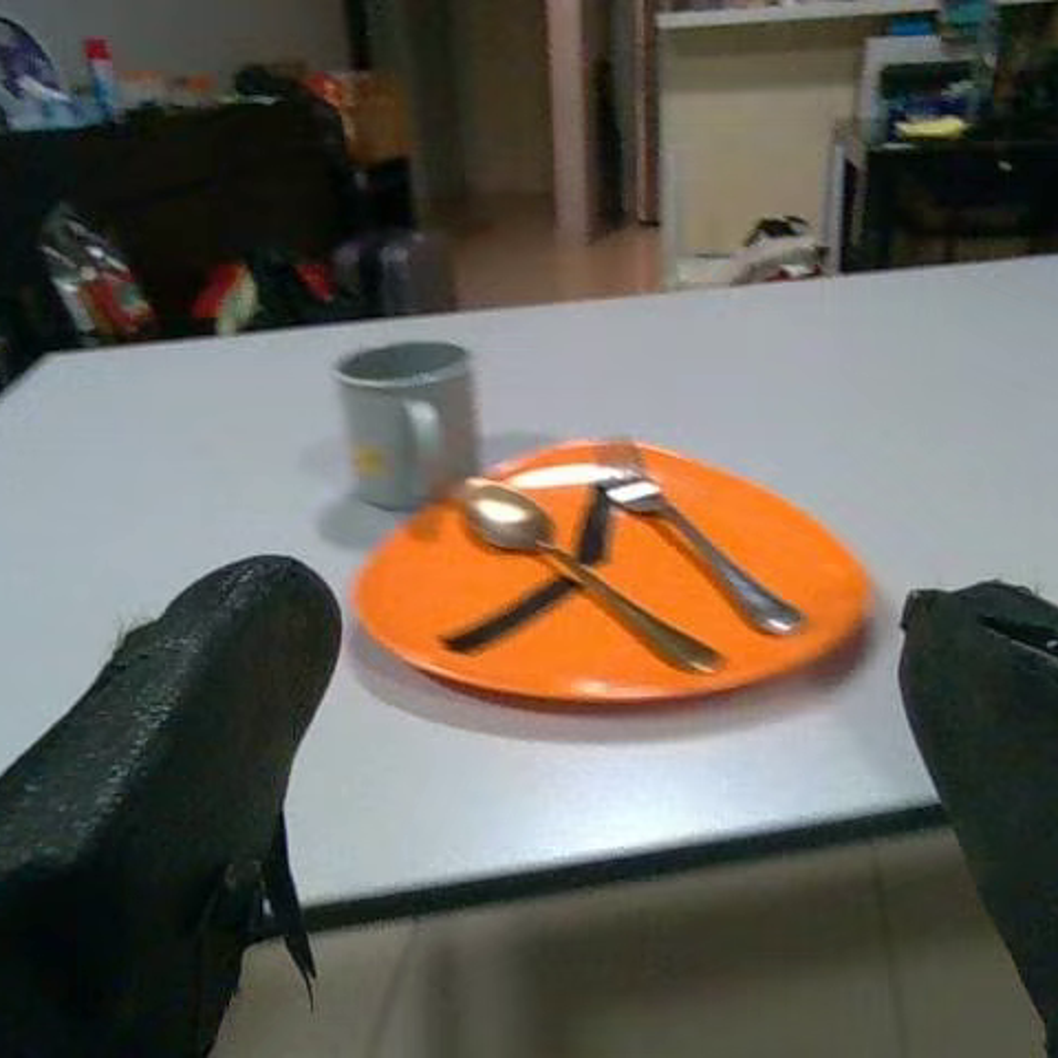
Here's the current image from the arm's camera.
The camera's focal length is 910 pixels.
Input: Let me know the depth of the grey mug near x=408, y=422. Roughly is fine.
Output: I'd estimate 45 cm.
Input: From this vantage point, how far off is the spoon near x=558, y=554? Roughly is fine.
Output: Somewhere near 42 cm.
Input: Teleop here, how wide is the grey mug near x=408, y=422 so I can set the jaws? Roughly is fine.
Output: It measures about 7 cm.
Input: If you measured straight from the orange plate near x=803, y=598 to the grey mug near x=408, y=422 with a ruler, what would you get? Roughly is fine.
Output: roughly 21 cm
